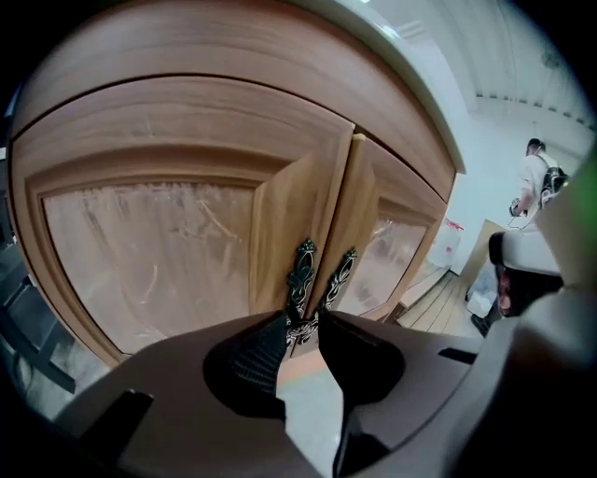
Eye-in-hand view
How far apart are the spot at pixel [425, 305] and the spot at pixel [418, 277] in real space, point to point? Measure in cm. Approximately 23.5 cm.
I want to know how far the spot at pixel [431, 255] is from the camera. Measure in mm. Maybe 1321 mm.
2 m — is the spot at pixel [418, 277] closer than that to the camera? yes
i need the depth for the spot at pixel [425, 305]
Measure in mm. Approximately 753 mm.
